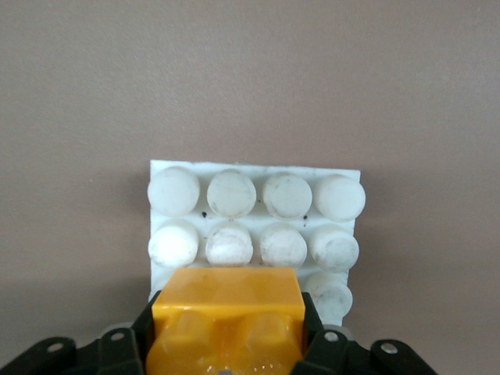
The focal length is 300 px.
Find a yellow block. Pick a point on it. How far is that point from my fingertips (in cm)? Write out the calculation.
Where the fingertips would meet: pixel (233, 305), depth: about 16.4 cm
Yellow block: pixel (235, 319), depth: about 12.4 cm
Forward = object depth - fingertip depth = 12.4 - 16.4 = -4.0 cm
Right of the fingertips: about 0.3 cm
Down from the fingertips: about -0.9 cm
Total distance = sqrt(forward^2 + right^2 + down^2) = sqrt((-4.0)^2 + 0.3^2 + (-0.9)^2) = 4.1 cm
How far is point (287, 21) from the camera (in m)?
0.173
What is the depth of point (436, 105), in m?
0.188
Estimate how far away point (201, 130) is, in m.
0.181
